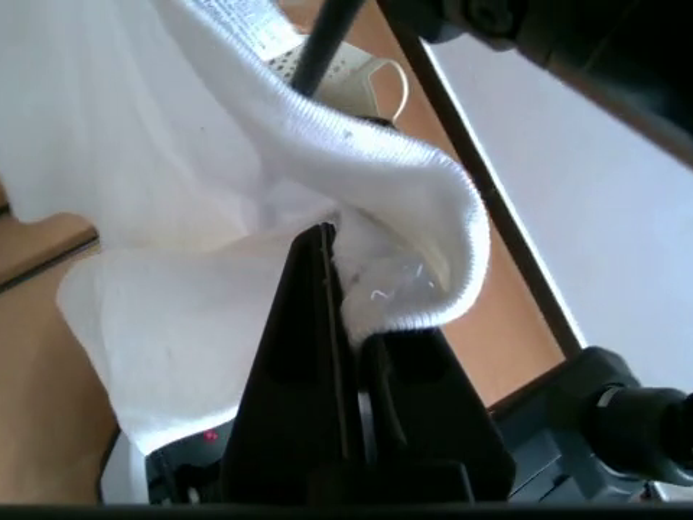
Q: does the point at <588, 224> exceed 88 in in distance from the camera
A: no
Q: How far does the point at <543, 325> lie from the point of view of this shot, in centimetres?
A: 172.1 cm
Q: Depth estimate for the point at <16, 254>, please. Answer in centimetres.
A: 107.6 cm
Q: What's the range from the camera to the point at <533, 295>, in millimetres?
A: 1726 mm
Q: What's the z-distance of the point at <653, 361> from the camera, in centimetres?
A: 154.7 cm
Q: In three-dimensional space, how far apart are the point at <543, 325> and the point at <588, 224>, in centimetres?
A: 42.1 cm
